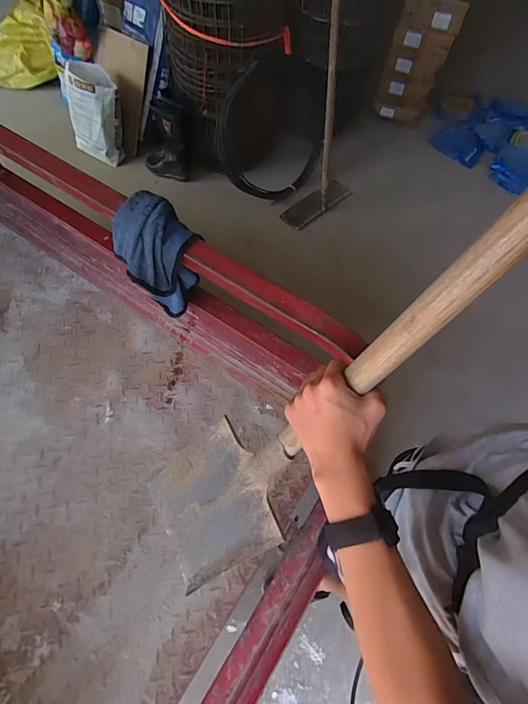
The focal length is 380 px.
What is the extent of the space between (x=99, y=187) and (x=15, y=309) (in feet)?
1.92

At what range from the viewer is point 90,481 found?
2.792 feet

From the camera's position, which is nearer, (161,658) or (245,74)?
(161,658)

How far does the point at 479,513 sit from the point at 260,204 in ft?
6.30

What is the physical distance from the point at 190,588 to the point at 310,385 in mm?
485

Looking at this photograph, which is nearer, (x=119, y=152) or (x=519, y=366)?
(x=519, y=366)

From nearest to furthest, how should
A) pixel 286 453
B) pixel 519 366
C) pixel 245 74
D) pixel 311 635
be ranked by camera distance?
pixel 286 453
pixel 311 635
pixel 519 366
pixel 245 74

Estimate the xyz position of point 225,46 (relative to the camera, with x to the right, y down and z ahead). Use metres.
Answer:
(-0.165, -1.301, 1.585)

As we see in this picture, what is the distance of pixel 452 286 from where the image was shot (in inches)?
11.71

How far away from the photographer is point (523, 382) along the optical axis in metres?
1.49

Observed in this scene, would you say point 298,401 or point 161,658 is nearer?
point 298,401

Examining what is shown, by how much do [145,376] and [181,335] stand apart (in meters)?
0.14

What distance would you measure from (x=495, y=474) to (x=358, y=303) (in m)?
2.24

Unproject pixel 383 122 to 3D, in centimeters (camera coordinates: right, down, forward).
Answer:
(76.5, -147.0, 238.6)

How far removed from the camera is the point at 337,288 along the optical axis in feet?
8.25

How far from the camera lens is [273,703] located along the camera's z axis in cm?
114.9

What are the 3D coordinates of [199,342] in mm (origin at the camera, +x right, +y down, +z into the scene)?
(-161, -24, 937)

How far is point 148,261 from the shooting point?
0.59 m

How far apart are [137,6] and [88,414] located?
82.65 inches

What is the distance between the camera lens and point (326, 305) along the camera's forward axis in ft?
8.39

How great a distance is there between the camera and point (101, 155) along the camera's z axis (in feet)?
6.99

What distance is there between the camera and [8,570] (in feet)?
2.55

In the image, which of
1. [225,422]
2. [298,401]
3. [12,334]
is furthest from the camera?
[12,334]
